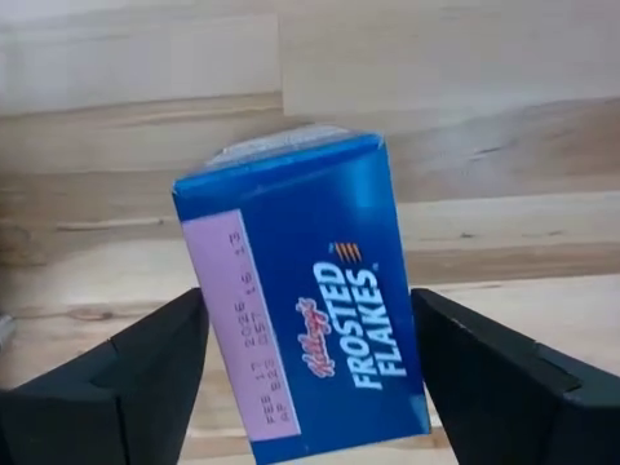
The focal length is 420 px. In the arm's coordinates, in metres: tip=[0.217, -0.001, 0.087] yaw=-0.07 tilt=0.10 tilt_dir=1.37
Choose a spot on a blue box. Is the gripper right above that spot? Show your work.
Blue box: at (287, 211)
Spot straight below the gripper: (315, 309)
Error right in the picture ≈ -0.008 m
Error up in the picture ≈ 0.030 m
Picture right, in the arm's axes = (cos(yaw), sin(yaw)) = (cos(-0.07), sin(-0.07)) = (0.998, -0.070)
Picture up, in the arm's axes = (-sin(yaw), cos(yaw)) = (0.070, 0.998)
Move = error right × picture right + error up × picture up = -0.008 × (0.998, -0.070) + 0.030 × (0.070, 0.998) = (-0.006, 0.030) m
Target = tip + move = (0.217, -0.001) + (-0.006, 0.030) = (0.211, 0.029) m
Distance to move = √((-0.006)² + 0.030²) = 0.031 m
Lined up (within 0.02 m)? 0.031 ≥ 0.02, so no
